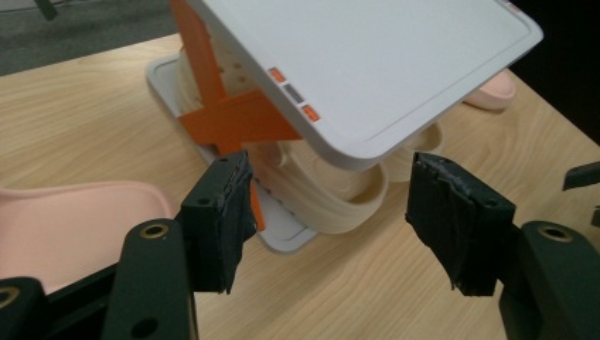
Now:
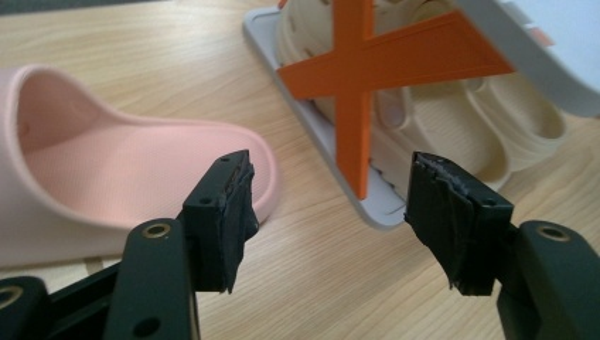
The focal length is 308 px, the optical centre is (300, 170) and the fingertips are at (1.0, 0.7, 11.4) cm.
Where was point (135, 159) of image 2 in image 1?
[31, 230]
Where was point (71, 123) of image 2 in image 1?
out of view
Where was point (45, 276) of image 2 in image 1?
out of view
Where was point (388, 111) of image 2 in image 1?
[268, 150]
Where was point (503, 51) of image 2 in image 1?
[291, 122]
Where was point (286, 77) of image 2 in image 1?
[186, 124]
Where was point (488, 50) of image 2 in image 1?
[285, 119]
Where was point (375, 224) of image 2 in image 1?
[278, 250]
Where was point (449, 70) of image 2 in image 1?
[276, 131]
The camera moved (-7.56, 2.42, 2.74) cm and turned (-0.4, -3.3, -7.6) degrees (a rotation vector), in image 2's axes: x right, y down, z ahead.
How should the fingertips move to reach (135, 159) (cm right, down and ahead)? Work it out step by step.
Match in image 1: (31, 230)
Lens distortion: small
Without the rotation = (31, 230) rotated by (0.4, 3.3, 7.6) degrees = (56, 192)
Parallax in x = 56 - 135 = -79 px
Pixels from centre = 56 - 300 = -244 px
Depth = (focal length · move right - pixels from centre · move ahead) / parallax = (308 · (-7.56) - (-244) · 2.74) / (-79) = (-2328.48 - (-668.56)) / (-79) = -1659.92 / (-79) = 21.0 cm
Right of the camera = (x - centre x) · depth / focal length = (135 - 300) · 21.0 / 308 = -11.2 cm
Down from the camera = (y - centre y) · depth / focal length = (159 - 170) · 21.0 / 308 = -0.8 cm
From the fingertips = (right, down, depth) - fingertips = (-11.2, -0.8, 21.0) - (1.0, 0.7, 11.4) = (-12.2, -1.5, 9.6) cm
Would closing now pinch that exact spot? no
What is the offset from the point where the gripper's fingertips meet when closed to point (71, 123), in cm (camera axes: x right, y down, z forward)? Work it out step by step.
Match in image 1: out of view, so can't triangulate
Depth by eye ≈ 19.4 cm
Right of the camera ≈ -14.6 cm
Down from the camera ≈ -2.9 cm
From the fingertips = (right, down, depth) - fingertips = (-14.6, -2.9, 19.4) - (1.0, 0.7, 11.4) = (-15.6, -3.6, 8.0) cm
Would closing now pinch that exact spot? no
